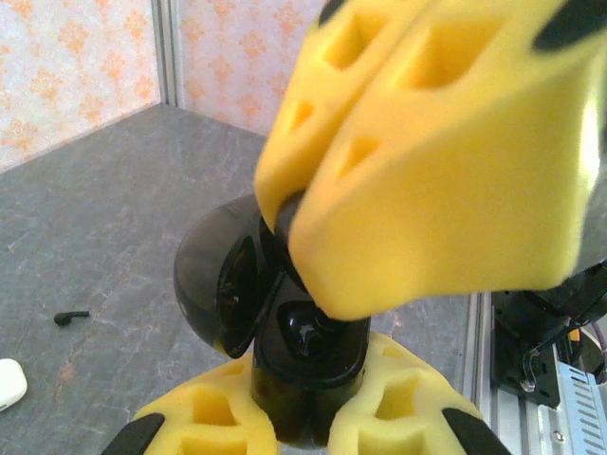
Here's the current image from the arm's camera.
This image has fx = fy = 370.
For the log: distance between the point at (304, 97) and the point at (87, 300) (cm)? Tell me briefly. From the point at (304, 97) to the point at (87, 300) it is 44.6 cm.
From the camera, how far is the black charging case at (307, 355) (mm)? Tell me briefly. Measured from the camera, the black charging case at (307, 355) is 64 mm away.
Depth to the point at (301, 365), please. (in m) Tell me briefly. The point at (301, 365) is at a depth of 0.063 m.
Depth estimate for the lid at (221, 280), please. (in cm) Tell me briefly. The lid at (221, 280) sits 6.1 cm from the camera.
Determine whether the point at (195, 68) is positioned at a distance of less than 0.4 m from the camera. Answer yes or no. no
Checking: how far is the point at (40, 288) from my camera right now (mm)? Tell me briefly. Along the camera's viewing axis, the point at (40, 288) is 423 mm out.
